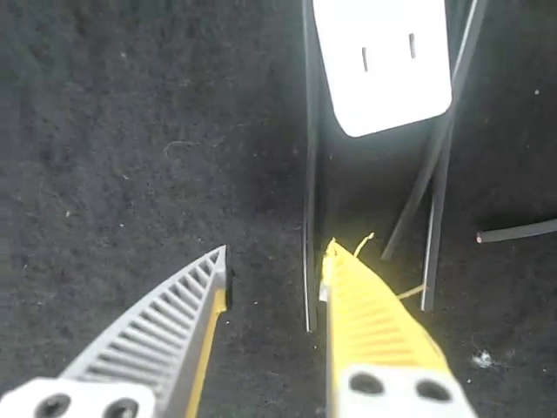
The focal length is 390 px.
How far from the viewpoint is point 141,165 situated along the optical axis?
133 millimetres

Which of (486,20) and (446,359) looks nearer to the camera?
(486,20)

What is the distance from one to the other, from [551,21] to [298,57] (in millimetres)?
74

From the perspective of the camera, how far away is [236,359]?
16.6cm

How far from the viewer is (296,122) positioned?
12.5cm

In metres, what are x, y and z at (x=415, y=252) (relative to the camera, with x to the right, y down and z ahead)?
(0.053, 0.018, 0.144)

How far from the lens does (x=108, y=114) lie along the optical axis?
0.13 metres

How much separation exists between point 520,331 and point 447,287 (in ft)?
0.13

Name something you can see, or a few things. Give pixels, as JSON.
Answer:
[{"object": "thin black cable", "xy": [308, 218]}]

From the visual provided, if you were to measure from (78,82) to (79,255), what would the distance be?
6.3 cm

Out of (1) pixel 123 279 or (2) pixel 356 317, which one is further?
(1) pixel 123 279

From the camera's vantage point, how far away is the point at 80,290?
0.506ft

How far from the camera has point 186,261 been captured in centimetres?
14.8

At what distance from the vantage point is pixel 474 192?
0.14 meters

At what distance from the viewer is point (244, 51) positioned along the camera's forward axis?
11.8cm

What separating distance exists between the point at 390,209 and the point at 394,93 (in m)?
0.05

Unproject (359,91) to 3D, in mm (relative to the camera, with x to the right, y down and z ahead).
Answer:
(24, -29, 102)

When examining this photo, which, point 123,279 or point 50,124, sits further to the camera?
point 123,279
